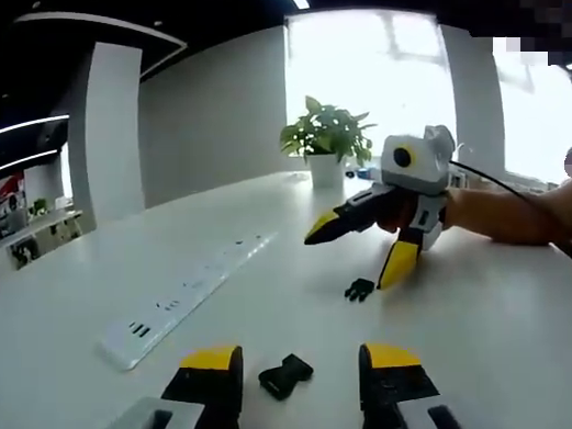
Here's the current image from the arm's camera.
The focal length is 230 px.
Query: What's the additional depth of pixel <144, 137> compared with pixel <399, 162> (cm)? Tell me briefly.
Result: Depth difference is 240.4 cm.
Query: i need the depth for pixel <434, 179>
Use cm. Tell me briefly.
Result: It's about 20.3 cm away.
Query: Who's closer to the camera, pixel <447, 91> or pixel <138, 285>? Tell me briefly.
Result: Going with pixel <138, 285>.
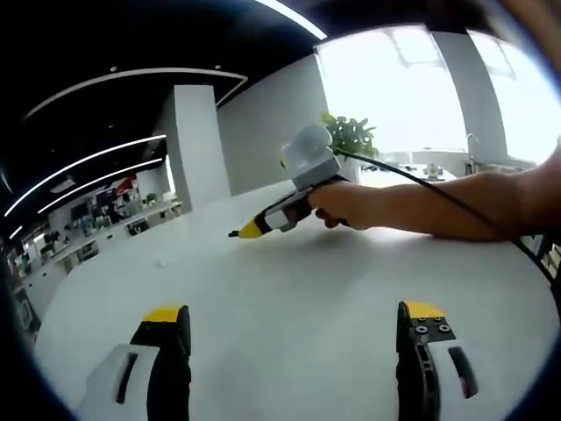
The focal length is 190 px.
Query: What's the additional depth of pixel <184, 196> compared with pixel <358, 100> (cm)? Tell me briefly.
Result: Depth difference is 31.2 cm.
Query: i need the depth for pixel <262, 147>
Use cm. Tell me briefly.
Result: It's about 276.5 cm away.
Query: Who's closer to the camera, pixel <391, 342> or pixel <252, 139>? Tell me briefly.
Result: Going with pixel <391, 342>.
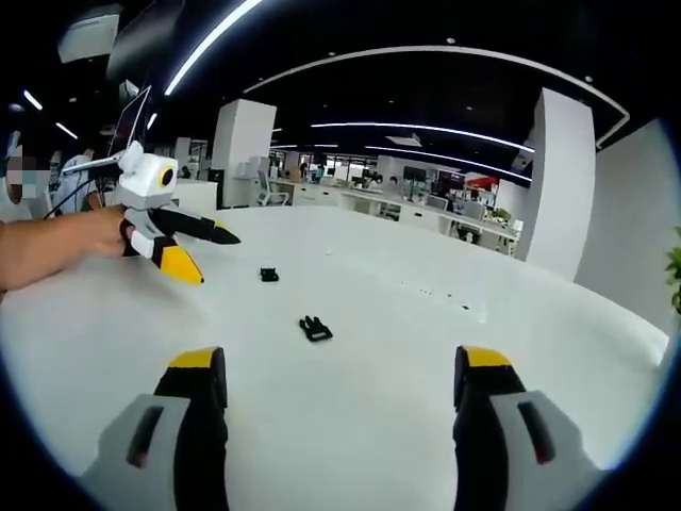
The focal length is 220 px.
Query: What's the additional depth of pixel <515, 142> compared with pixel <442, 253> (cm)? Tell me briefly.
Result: Depth difference is 220.0 cm.
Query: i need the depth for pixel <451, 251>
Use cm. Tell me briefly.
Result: It's about 55.5 cm away.
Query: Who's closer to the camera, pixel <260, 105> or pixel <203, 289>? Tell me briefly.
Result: Going with pixel <203, 289>.
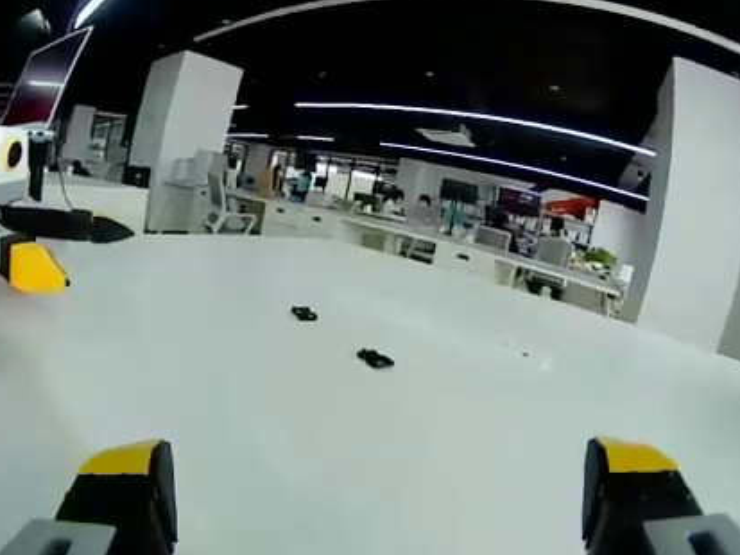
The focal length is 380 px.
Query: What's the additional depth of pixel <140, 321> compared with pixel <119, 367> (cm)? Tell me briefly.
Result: Depth difference is 8.1 cm.
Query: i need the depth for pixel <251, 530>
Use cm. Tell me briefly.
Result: It's about 12.5 cm away.
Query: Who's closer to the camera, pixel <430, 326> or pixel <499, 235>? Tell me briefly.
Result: Going with pixel <430, 326>.
